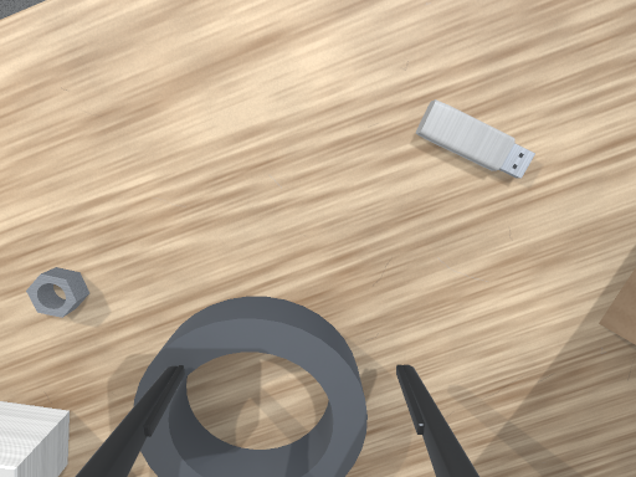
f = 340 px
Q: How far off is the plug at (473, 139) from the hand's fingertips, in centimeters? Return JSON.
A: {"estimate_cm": 12.7}
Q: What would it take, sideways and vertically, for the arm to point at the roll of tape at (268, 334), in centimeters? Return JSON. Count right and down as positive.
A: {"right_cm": -0.9, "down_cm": -1.5}
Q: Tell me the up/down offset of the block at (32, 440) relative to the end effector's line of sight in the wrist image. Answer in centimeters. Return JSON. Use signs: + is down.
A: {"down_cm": 4.0}
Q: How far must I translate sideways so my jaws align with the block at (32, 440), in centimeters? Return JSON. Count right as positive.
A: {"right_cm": -12.2}
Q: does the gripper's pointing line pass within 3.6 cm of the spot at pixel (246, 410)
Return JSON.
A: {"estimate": false}
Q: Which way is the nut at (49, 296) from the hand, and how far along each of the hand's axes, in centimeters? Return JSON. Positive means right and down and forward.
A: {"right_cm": -11.5, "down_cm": -2.5, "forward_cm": 2.2}
